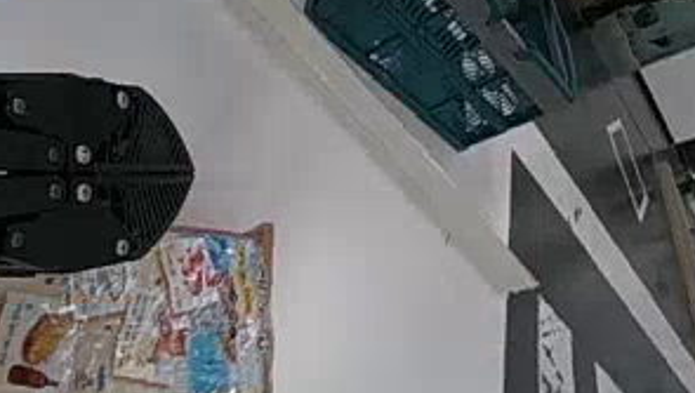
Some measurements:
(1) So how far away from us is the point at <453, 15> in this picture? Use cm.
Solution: 48.0 centimetres.
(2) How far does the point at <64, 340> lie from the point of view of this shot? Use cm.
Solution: 25.7 centimetres.
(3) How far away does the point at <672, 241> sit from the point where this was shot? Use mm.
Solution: 6573 millimetres.
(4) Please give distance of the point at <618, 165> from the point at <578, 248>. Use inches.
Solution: 99.0 inches.
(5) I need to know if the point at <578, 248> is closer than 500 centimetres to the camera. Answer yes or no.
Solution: Yes.
